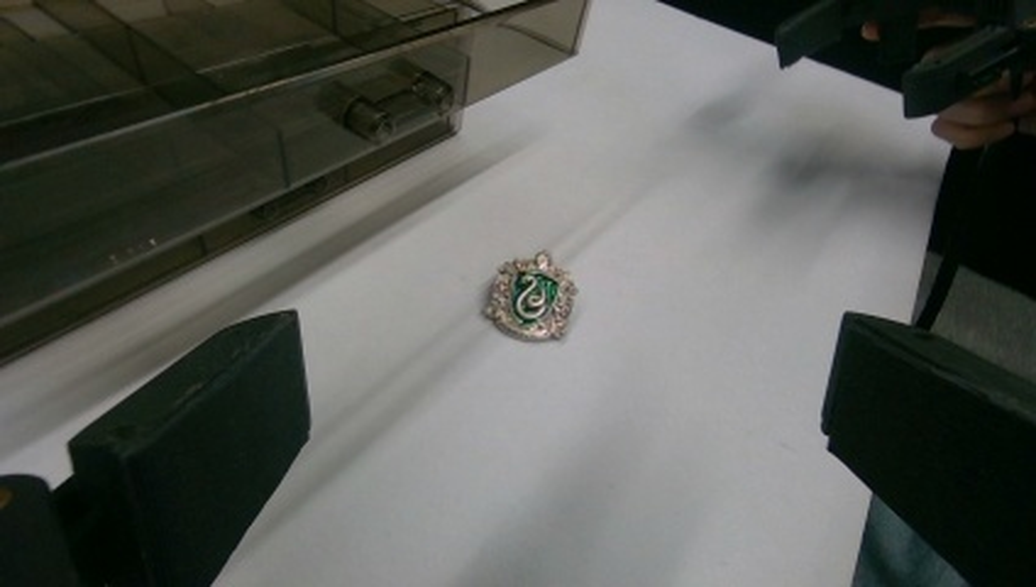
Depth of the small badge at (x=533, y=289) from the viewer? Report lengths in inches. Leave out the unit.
8.5
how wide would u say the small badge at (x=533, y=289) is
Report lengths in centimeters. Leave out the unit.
3.3
